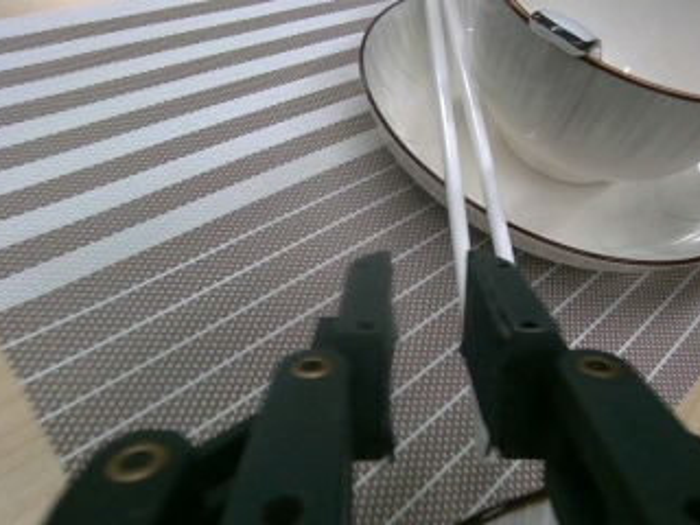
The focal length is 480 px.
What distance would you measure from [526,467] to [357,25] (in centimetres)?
24.0

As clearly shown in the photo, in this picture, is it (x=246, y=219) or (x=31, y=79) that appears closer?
(x=246, y=219)

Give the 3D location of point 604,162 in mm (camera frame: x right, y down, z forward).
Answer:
(89, -35, 159)

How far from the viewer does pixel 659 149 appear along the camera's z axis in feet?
0.483

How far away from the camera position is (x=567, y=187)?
7.88 inches

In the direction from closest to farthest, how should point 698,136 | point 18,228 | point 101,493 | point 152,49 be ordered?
1. point 101,493
2. point 698,136
3. point 18,228
4. point 152,49

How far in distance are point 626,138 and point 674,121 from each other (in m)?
0.014

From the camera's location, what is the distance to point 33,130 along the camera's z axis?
0.188m

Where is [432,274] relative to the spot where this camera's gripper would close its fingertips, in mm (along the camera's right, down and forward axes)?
(13, -3, 61)

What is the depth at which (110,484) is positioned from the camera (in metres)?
0.055

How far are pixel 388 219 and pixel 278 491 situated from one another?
14.4 centimetres

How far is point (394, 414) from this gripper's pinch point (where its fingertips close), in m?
0.049

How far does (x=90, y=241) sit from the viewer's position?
0.535 ft

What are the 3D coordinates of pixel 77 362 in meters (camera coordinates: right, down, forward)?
(-0.077, 0.028, 0.140)

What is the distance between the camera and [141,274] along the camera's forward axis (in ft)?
0.520

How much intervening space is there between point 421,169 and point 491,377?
0.096 m

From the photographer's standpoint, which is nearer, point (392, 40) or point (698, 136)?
point (698, 136)

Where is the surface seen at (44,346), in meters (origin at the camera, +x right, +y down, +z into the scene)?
(-0.087, 0.024, 0.141)

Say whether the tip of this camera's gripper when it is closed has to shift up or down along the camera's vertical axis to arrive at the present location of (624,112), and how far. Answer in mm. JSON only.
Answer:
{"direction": "up", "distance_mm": 53}

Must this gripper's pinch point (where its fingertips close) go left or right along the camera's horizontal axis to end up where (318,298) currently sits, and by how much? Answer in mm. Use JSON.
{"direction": "left", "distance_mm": 28}

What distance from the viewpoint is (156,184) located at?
0.592 feet

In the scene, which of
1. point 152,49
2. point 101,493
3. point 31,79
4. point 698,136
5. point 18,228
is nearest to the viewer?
point 101,493

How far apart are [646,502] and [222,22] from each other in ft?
0.880

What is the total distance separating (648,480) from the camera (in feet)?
0.156

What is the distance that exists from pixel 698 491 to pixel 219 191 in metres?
0.169

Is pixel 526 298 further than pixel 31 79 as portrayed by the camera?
No

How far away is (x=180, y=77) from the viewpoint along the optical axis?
218mm
